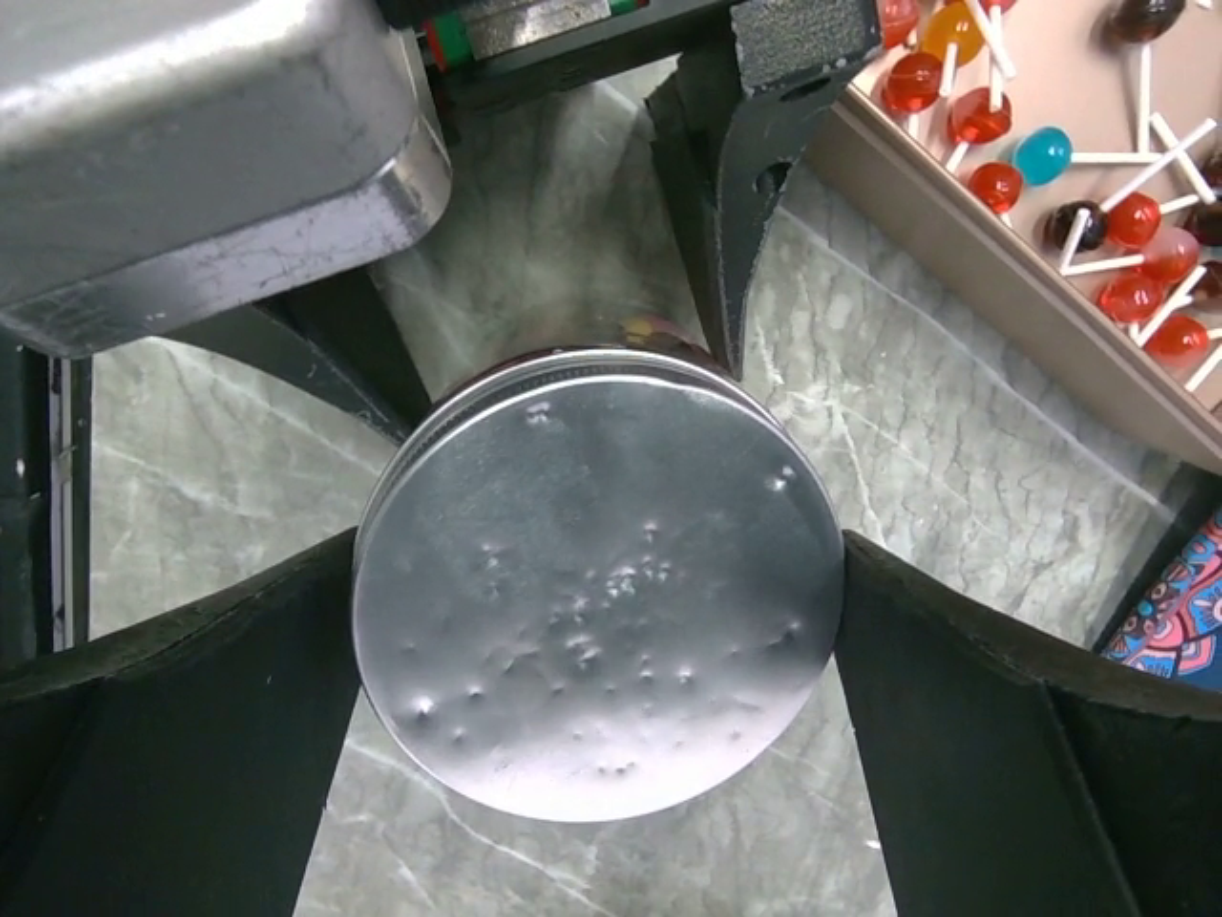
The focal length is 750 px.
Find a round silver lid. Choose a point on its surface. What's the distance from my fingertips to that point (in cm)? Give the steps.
Where the fingertips would meet: pixel (599, 548), depth ≈ 14.9 cm
Round silver lid: pixel (600, 553), depth ≈ 12.0 cm
Ahead = object depth - fingertip depth = 12.0 - 14.9 = -2.9 cm
Right of the fingertips ≈ 0.1 cm
Down from the fingertips ≈ -0.3 cm
Total distance = sqrt(ahead^2 + right^2 + down^2) = sqrt((-2.9)^2 + 0.1^2 + (-0.3)^2) = 2.9 cm
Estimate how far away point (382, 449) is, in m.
0.222
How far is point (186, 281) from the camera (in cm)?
6.2
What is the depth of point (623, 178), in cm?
20.3
